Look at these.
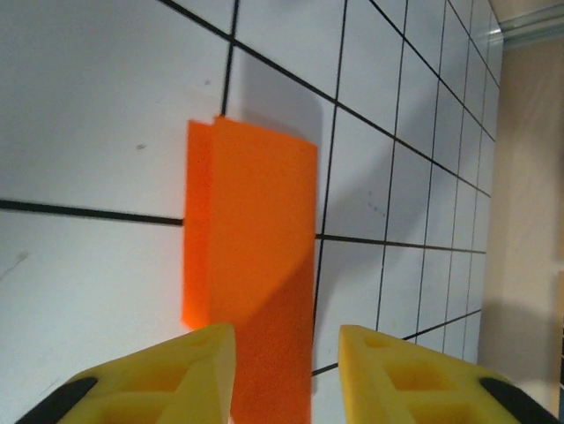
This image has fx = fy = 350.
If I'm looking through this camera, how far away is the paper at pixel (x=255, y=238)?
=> About 19.6cm from the camera.
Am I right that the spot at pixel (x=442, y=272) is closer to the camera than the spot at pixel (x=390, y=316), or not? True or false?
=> False
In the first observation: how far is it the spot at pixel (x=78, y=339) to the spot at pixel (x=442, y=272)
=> The distance is about 42.8cm.
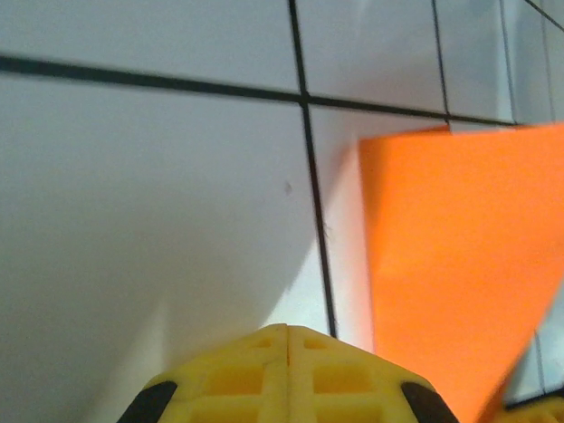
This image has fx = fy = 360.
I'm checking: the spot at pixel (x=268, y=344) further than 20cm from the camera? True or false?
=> False
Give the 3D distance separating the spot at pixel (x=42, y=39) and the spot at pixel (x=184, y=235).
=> Close to 4.9cm.
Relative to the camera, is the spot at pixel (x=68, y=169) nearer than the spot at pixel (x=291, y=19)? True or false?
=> True
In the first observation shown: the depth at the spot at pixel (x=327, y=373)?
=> Roughly 26.8cm from the viewpoint.
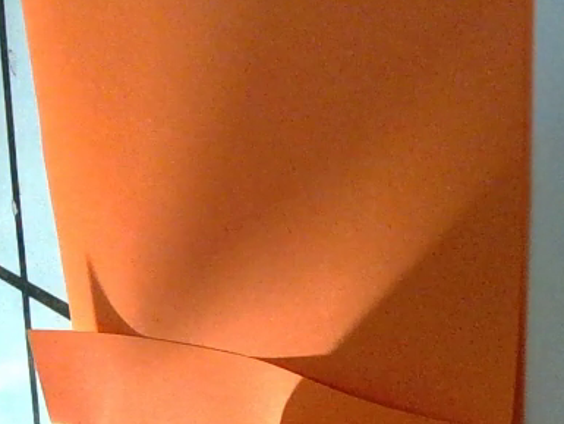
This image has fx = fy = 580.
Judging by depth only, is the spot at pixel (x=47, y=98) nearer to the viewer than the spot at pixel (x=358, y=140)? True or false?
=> False
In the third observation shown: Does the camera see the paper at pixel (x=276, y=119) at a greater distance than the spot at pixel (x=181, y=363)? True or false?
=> False
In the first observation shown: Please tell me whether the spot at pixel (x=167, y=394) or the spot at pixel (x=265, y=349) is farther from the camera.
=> I'd go with the spot at pixel (x=265, y=349).
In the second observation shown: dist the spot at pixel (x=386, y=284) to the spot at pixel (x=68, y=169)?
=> That's roughly 11.0cm.
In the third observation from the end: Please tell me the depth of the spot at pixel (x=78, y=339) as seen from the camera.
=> It's about 13.8cm away.
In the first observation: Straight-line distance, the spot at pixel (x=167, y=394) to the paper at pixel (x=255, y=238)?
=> That's roughly 13.7cm.
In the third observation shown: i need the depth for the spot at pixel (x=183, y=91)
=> The depth is 9.2cm.
